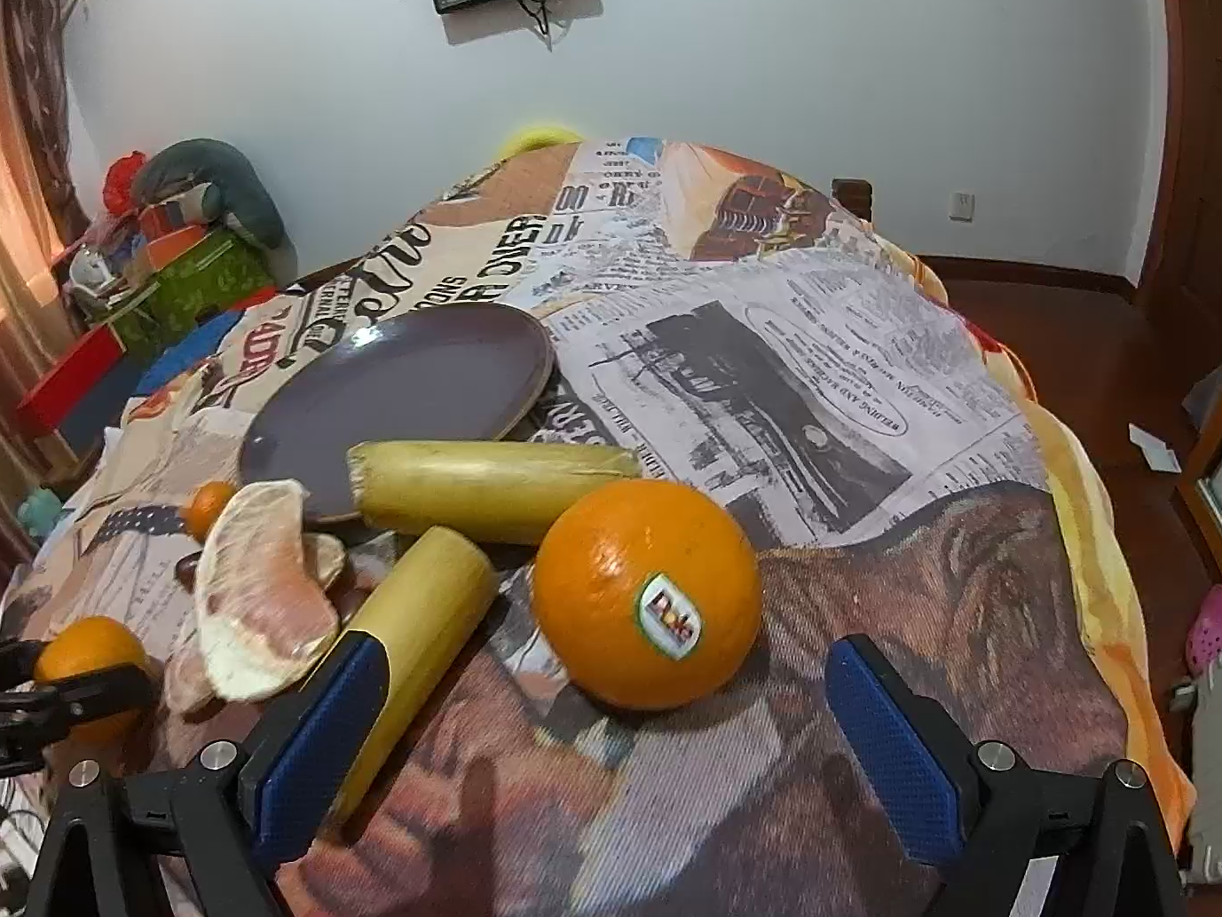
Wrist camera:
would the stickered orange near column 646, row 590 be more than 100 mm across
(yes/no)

no

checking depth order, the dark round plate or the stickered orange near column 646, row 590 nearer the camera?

Looking at the dark round plate and the stickered orange near column 646, row 590, what sits nearer the lens is the stickered orange.

